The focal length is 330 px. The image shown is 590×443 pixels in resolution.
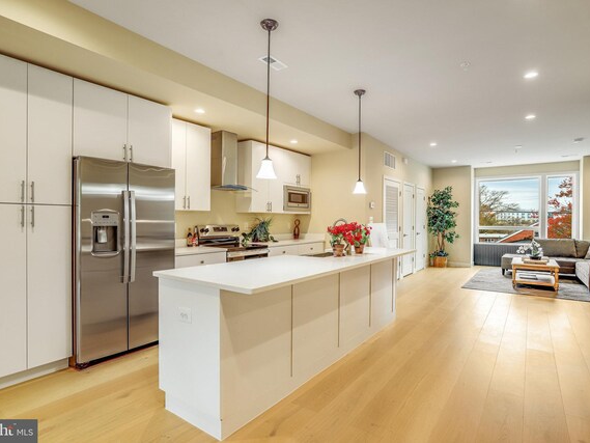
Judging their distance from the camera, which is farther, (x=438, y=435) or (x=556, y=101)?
(x=556, y=101)

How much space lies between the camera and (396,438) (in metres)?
1.93

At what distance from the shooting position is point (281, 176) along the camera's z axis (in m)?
5.41

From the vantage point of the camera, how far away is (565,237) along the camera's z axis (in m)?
8.08

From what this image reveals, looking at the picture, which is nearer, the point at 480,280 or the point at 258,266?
the point at 258,266

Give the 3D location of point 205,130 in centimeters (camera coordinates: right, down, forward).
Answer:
(-114, -116, 425)

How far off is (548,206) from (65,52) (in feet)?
32.9

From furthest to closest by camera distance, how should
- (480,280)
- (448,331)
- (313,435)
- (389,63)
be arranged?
(480,280) > (448,331) > (389,63) > (313,435)

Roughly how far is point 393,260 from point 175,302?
2.78 m

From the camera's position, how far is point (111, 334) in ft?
9.62

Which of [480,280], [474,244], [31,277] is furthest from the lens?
[474,244]

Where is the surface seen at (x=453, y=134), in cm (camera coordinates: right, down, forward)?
(270, -148, 565)

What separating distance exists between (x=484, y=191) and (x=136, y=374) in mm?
9435

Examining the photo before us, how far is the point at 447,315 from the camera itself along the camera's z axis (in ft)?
14.4

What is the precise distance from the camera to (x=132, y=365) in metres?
2.87

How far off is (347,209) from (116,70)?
3864mm

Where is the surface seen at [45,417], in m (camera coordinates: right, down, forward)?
(-1.58, 1.24, 2.11)

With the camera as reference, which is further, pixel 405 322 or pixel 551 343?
pixel 405 322

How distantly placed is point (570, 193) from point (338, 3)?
8.72 m

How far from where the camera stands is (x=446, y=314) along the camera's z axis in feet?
14.5

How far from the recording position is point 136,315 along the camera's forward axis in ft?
10.2

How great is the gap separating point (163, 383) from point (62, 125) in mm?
2177

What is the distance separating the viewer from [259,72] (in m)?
3.31
